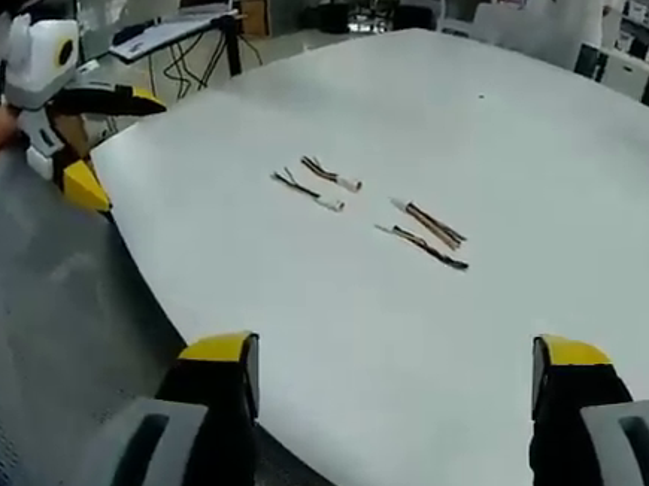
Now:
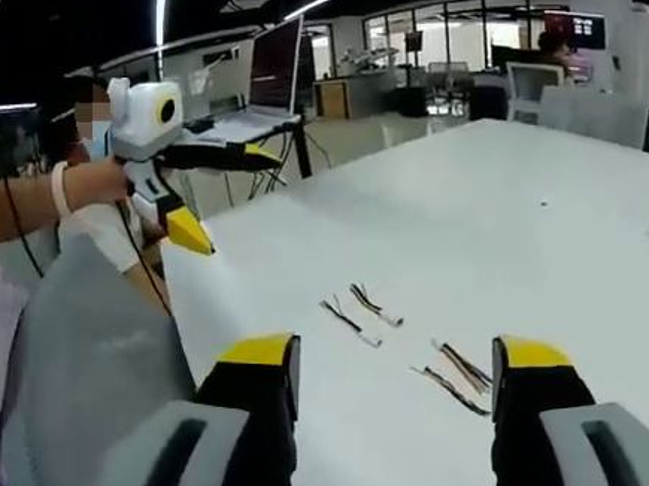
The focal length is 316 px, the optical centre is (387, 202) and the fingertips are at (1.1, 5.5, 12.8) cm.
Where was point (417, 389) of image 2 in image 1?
[384, 245]
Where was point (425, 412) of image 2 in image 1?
[395, 264]
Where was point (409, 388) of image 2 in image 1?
[375, 244]
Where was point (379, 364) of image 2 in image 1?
[341, 224]
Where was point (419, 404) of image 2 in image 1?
[388, 257]
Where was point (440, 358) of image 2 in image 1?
[406, 217]
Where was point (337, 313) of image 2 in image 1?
[291, 183]
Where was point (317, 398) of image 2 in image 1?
[277, 260]
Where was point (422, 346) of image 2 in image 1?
[384, 207]
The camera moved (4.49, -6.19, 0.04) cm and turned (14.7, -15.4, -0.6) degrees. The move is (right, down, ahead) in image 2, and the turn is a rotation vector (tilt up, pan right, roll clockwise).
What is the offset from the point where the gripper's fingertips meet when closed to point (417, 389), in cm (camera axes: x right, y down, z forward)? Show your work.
In image 1: (384, 245)
Lens distortion: large, but it has little effect on this depth
Corrected for the turn = (384, 245) rotated by (-14.7, 15.4, 0.6) degrees = (473, 337)
Disparity in x = 473 - 417 = 56 px
Pixels from centre = 473 - 387 = 86 px
Depth = (focal length × move right - pixels from centre × move ahead) / disparity = (316 × 4.49 - 86 × 0.04) / 56 = (1418.84 - 3.44) / 56 = 1415.4 / 56 = 25.3 cm
Right of the camera ≈ 2.7 cm
Down from the camera ≈ 17.2 cm
Offset = (right, down, depth) - fingertips = (2.7, 17.2, 25.3) - (1.1, 5.5, 12.8) = (1.6, 11.7, 12.5) cm
If I closed now, would that point be between the fingertips? no
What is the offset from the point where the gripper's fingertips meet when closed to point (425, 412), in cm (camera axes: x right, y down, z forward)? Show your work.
In image 1: (395, 264)
Lens distortion: too large to triangulate
Depth by eye ≈ 22.6 cm
Right of the camera ≈ 3.3 cm
Down from the camera ≈ 18.0 cm
Offset = (right, down, depth) - fingertips = (3.3, 18.0, 22.6) - (1.1, 5.5, 12.8) = (2.2, 12.5, 9.8) cm
If I closed now, would that point be between the fingertips? no
